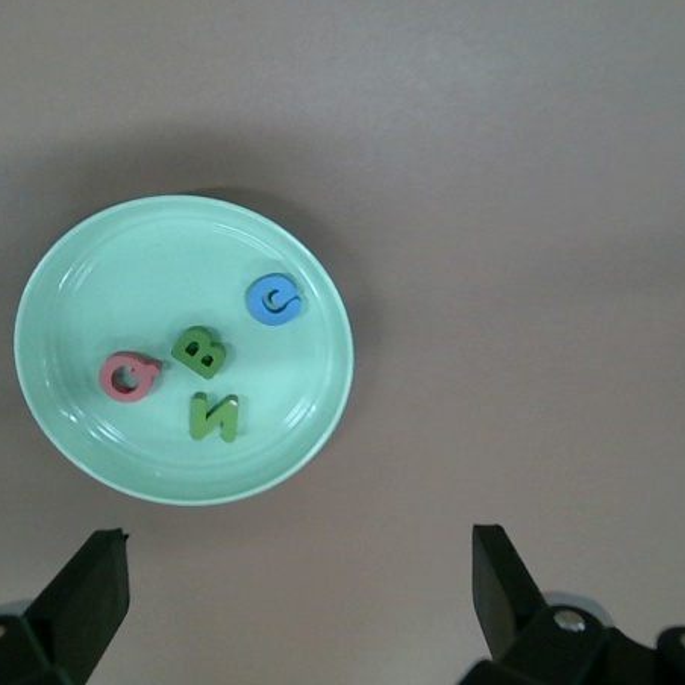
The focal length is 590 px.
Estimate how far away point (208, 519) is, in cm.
41.5
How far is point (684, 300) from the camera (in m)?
0.387
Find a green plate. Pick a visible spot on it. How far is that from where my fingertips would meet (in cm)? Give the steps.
Where the fingertips would meet: pixel (299, 537), depth ≈ 16.4 cm
Green plate: pixel (150, 268), depth ≈ 35.1 cm
Ahead = object depth - fingertip depth = 35.1 - 16.4 = 18.7 cm
Right of the fingertips ≈ -10.2 cm
Down from the fingertips ≈ -9.3 cm
Distance = √(ahead² + right² + down²) = √(18.7² + (-10.2)² + (-9.3)²) = 23.2 cm
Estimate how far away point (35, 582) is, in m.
0.421
